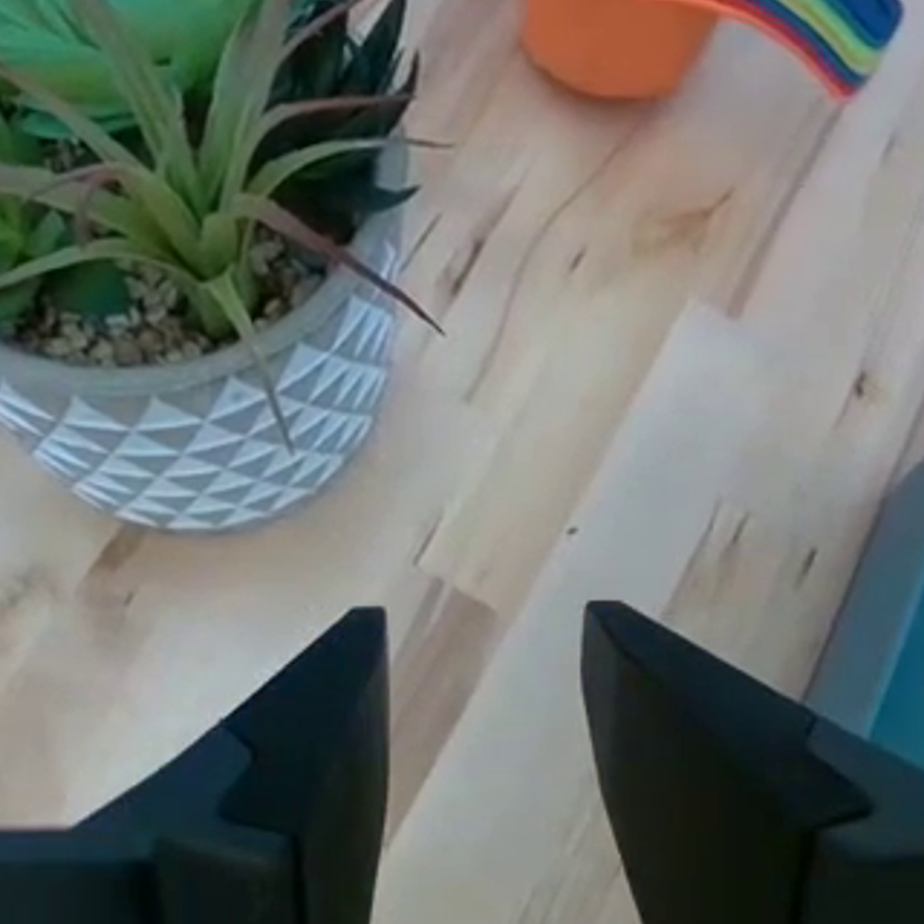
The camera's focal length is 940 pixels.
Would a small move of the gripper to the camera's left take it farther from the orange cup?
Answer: Yes.
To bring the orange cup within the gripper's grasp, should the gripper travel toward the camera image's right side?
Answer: Yes.
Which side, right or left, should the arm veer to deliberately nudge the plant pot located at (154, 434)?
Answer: Left.
